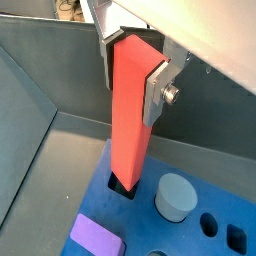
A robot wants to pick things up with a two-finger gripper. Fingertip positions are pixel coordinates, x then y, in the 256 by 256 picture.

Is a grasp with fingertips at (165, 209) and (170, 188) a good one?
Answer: No

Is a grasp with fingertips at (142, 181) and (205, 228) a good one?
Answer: Yes

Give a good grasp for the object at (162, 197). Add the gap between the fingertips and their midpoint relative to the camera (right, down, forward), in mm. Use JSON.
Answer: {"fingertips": [[140, 209], [204, 197]], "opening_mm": 82, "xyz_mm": [61, 72, 198]}

